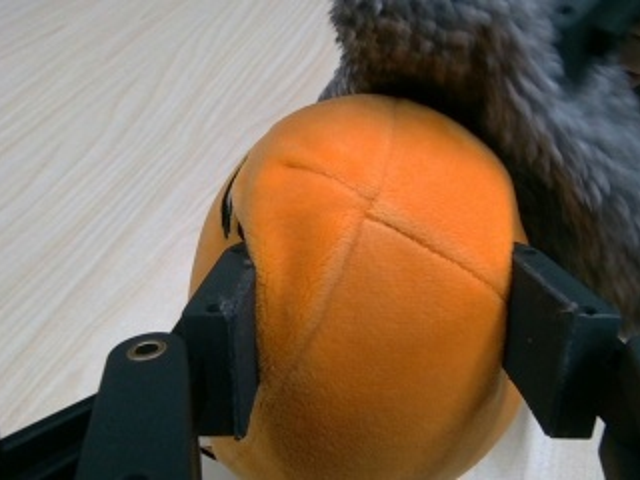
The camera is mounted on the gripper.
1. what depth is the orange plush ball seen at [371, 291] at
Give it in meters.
~0.08 m
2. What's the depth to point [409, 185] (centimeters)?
~8 cm
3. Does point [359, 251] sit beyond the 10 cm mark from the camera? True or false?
false
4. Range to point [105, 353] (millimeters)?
~211 mm
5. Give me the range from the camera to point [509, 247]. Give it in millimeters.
~87 mm
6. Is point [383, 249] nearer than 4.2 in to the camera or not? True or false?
true
